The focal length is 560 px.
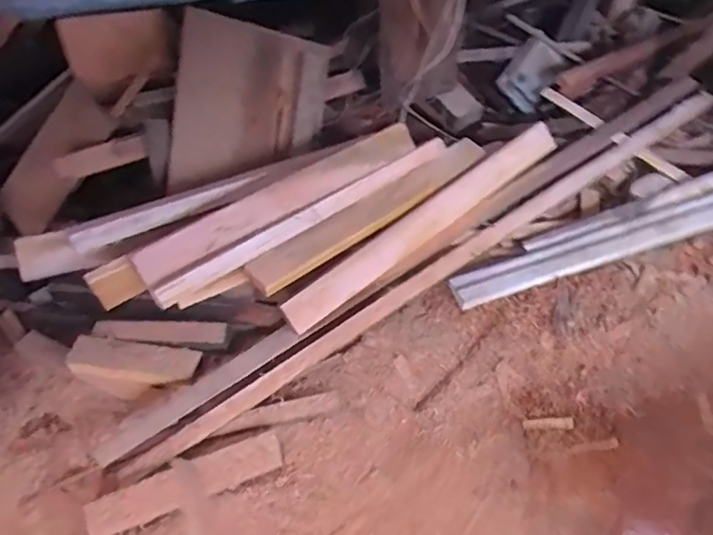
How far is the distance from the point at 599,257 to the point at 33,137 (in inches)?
68.00

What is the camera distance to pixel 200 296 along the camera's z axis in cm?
139.6

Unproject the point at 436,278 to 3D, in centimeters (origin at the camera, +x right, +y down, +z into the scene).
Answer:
(23.3, 3.3, 160.4)

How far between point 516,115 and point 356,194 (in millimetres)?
843

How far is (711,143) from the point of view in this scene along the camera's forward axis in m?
1.823

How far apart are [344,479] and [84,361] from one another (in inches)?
29.14

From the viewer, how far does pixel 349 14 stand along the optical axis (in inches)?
71.60

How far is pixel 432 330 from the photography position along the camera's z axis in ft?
5.107

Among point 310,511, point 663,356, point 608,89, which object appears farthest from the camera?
point 608,89

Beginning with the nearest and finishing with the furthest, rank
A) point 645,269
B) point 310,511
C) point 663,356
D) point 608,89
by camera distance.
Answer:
point 310,511
point 663,356
point 645,269
point 608,89

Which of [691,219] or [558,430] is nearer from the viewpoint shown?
[558,430]

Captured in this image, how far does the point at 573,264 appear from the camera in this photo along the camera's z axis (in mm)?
1598

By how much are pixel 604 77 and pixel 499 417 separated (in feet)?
4.449

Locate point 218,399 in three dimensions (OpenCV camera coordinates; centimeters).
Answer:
(-34.4, 33.2, 142.6)

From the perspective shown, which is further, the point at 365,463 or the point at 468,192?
the point at 468,192

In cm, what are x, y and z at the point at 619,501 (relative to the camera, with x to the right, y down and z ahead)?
(60.3, 53.5, 123.8)

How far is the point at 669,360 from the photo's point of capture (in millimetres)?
1458

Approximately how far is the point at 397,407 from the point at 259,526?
42.6 centimetres

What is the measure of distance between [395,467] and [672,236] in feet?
3.605

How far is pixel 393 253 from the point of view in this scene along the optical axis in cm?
157.8

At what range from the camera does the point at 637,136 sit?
1.870 metres

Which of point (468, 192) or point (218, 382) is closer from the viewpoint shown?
point (218, 382)

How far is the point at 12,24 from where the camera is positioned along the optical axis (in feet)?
5.464
